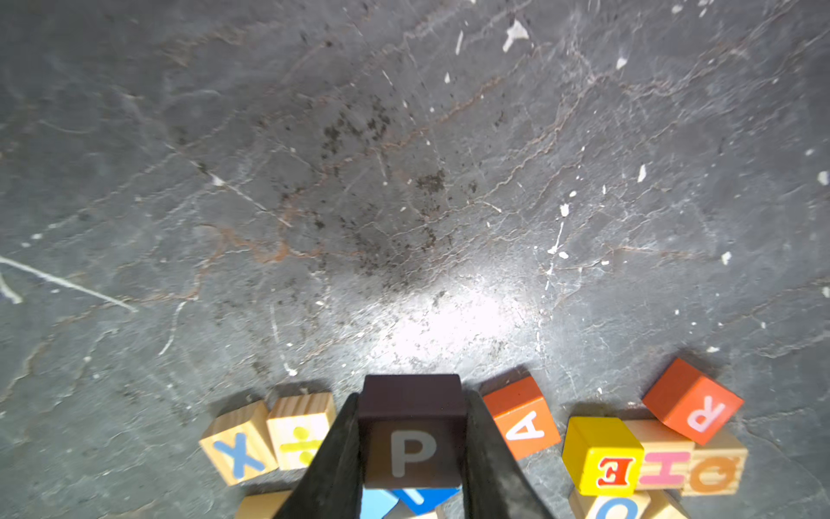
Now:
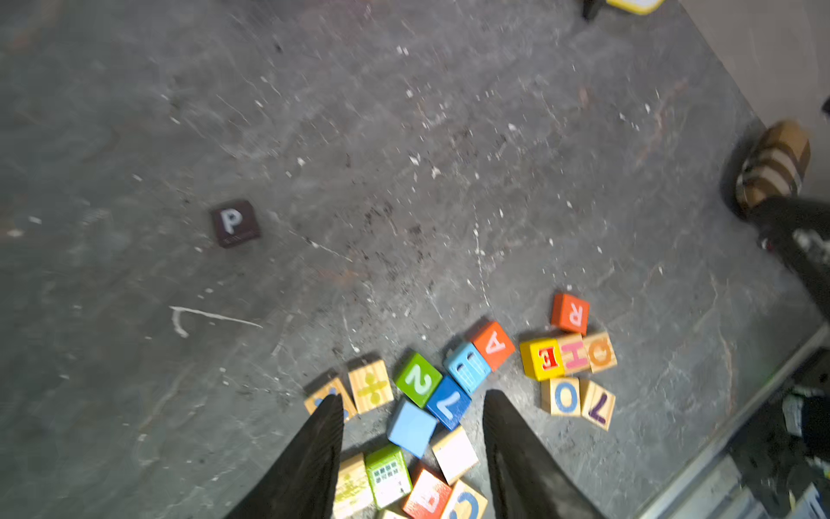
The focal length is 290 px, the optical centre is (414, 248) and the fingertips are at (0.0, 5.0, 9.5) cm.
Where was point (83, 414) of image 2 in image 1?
out of view
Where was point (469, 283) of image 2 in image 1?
[514, 306]
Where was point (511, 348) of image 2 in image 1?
[552, 436]
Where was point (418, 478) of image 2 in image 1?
out of view
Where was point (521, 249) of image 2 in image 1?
[650, 262]
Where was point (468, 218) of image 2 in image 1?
[559, 175]
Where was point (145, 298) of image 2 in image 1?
out of view
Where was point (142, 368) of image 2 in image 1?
out of view
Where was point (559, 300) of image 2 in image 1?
[681, 376]
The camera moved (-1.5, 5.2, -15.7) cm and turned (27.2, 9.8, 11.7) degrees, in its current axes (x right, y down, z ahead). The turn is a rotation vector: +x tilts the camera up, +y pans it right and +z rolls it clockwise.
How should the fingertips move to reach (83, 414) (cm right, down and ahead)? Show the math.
Same point in image 1: out of view, so can't triangulate
Estimated depth ≈ 20.7 cm
Right of the camera ≈ -23.7 cm
Down from the camera ≈ 11.2 cm
Offset = (right, down, depth) - fingertips = (-23.7, 11.2, 20.7) - (0.0, 5.0, 9.5) = (-23.7, 6.2, 11.2) cm
Would closing now pinch that exact spot? no
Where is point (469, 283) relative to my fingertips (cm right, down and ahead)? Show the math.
Same point in image 1: (514, 306)
Lens distortion: small
With the camera's turn undone = (514, 306) rotated by (-27.2, -9.8, -11.7) degrees = (503, 446)
Shift in y = 446 - 283 = 163 px
Pixels from centre = 446 - 248 = 198 px
Depth = (focal length * move down - pixels from centre * move ahead) / shift = (290 * 5.2 - 198 * (-15.7)) / 163 = (1508 - (-3108.6)) / 163 = 4616.6 / 163 = 28.3 cm
Right of the camera ≈ 5.4 cm
Down from the camera ≈ 3.2 cm
Offset = (right, down, depth) - fingertips = (5.4, 3.2, 28.3) - (0.0, 5.0, 9.5) = (5.4, -1.8, 18.8) cm
Would closing now pinch that exact spot? no
